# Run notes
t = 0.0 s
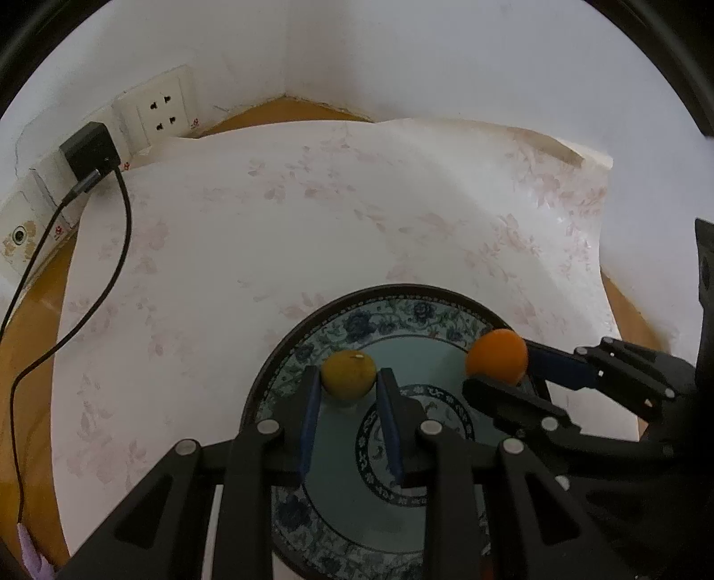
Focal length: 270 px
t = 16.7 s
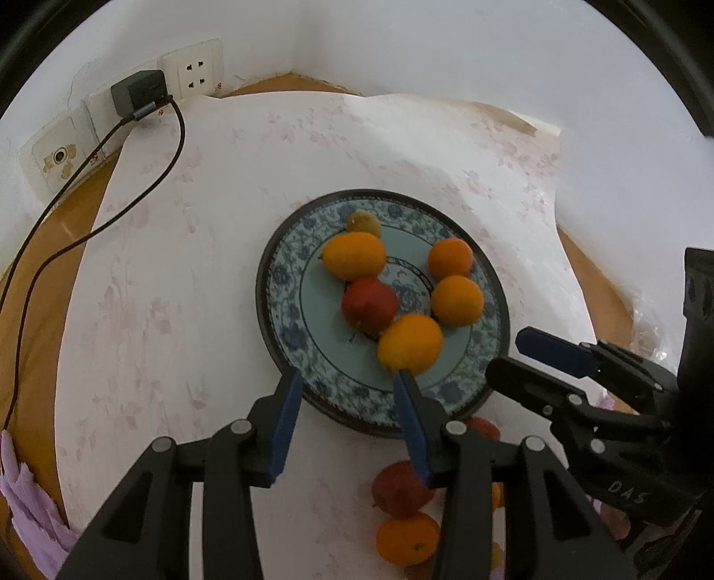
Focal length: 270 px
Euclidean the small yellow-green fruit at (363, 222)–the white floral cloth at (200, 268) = 11.4 centimetres
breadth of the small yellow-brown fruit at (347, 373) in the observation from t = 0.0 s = 2.4 centimetres
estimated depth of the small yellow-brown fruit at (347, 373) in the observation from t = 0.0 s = 11.3 centimetres
